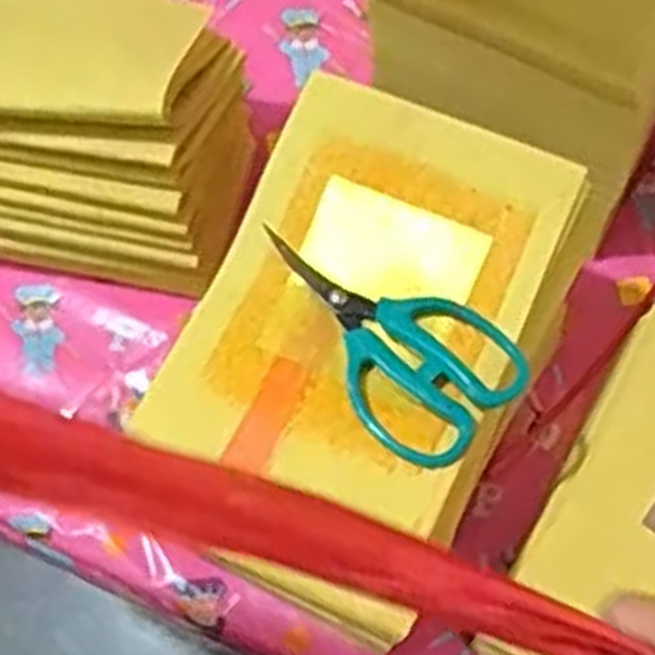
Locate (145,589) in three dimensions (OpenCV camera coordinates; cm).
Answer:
(-10.7, 15.5, 65.3)

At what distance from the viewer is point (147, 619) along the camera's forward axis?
137.6 centimetres

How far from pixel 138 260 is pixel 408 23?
8.13 inches

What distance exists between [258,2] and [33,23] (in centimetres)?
19.7

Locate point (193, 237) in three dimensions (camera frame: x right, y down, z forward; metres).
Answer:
(-0.076, -0.050, 0.661)

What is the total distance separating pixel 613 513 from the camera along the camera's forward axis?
0.60 meters

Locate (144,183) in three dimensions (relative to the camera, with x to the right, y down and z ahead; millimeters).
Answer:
(-99, -77, 634)

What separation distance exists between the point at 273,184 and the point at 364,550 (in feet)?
0.96

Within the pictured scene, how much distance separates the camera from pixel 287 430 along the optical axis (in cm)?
55.6

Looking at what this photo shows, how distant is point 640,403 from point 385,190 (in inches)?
7.38

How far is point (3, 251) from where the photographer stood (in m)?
0.71

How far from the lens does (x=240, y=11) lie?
0.79 metres

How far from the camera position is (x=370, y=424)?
0.56 metres

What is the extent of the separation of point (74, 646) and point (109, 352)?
0.78 m

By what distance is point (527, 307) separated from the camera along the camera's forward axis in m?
0.57

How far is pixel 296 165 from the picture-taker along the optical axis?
23.57 inches

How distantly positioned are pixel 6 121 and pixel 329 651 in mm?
337

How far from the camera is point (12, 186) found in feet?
2.18
